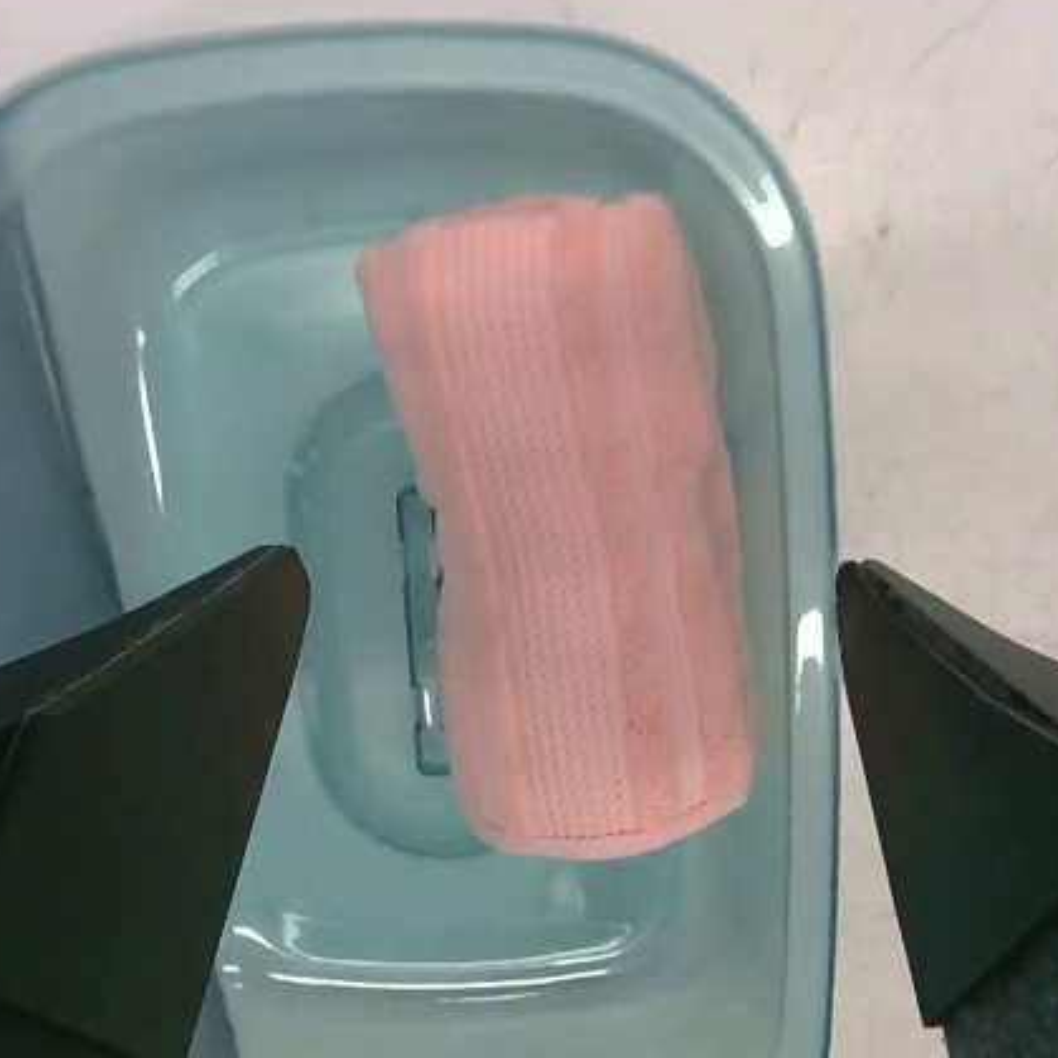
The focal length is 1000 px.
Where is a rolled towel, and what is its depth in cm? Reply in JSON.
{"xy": [569, 516], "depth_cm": 26.2}
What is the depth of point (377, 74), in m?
0.26
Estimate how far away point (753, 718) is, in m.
0.29
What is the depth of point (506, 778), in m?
0.28
